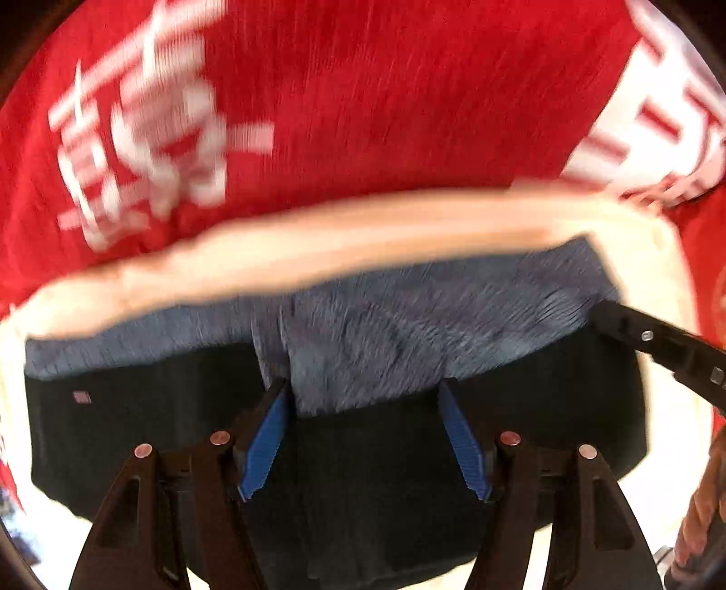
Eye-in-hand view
- What's the depth of the point at (x=483, y=452) in this frame, in cm?
- That's 7.3 cm.
- Say which is more distant from the camera: the point at (x=318, y=401) or the point at (x=233, y=322).
- The point at (x=233, y=322) sits farther back.
- Do you think the point at (x=474, y=433) or the point at (x=512, y=520) is closer to the camera?
- The point at (x=512, y=520), it seems.
